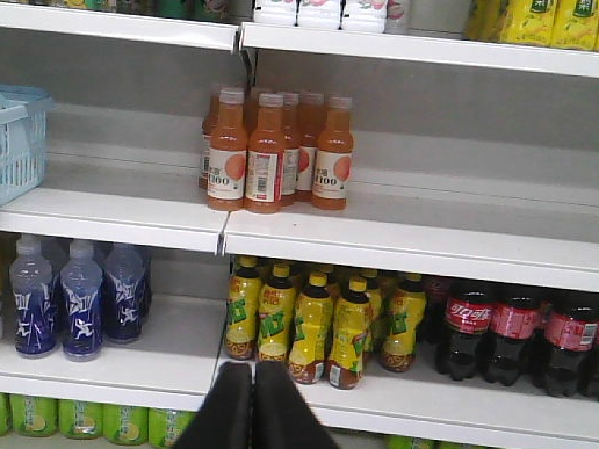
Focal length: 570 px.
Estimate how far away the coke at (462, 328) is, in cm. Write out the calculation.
Real size: about 6.8 cm
Endpoints: (446, 325), (483, 334)
Apparent size = sqrt((483 - 446)^2 + (334 - 325)^2) = 38 px
Distance = focal length * real size / apparent size = 570 * 6.8 / 38 = 102.0 cm
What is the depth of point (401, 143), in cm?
115.6
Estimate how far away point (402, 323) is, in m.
1.07
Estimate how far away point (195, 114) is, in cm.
116.5
